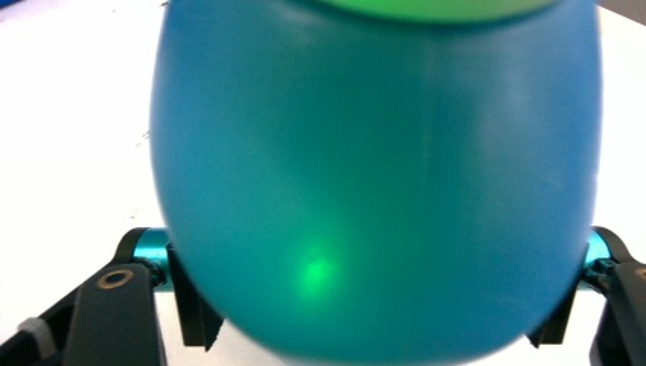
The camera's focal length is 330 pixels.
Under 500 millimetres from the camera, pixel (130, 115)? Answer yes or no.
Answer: yes
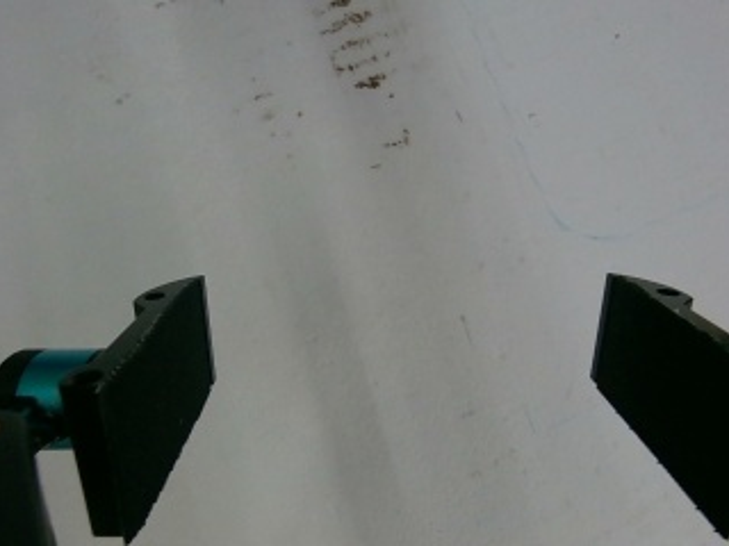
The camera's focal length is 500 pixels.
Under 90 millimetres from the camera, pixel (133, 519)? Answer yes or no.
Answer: yes
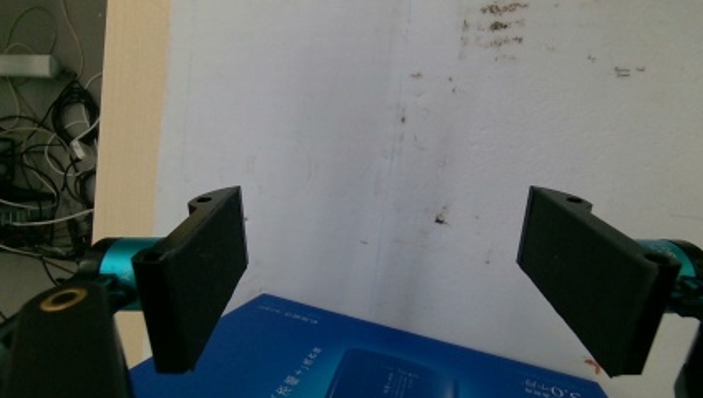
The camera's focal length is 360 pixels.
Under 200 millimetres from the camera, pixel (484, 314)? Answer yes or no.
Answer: no
